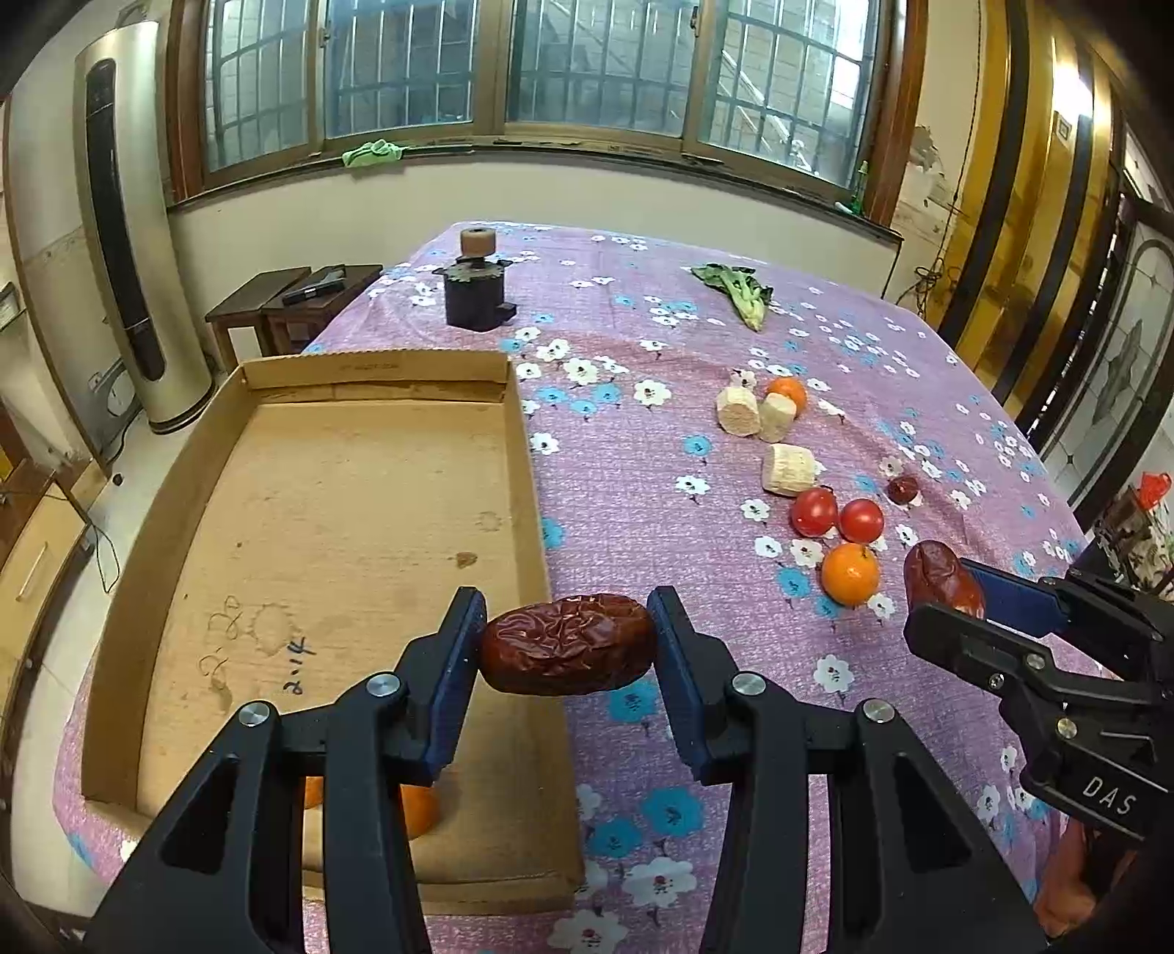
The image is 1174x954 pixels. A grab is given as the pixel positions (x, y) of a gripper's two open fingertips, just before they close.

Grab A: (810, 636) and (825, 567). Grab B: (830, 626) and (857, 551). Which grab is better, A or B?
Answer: B

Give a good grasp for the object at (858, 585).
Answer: [[806, 553], [882, 594]]

